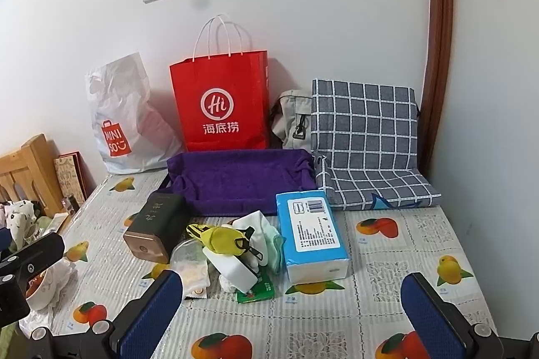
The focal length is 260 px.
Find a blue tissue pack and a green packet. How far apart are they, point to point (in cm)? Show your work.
Blue tissue pack: pixel (315, 255), depth ≈ 35.2 cm
Green packet: pixel (262, 291), depth ≈ 35.8 cm
Offset across the image ≈ 9.5 cm
Depth offset = 35.8 - 35.2 = 0.6 cm
Total distance = √(offset across the image² + depth offset²) = √(9.5² + 0.6²) = 9.5 cm
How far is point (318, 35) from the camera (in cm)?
59.7
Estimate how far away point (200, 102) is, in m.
0.585
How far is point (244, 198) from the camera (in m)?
0.532
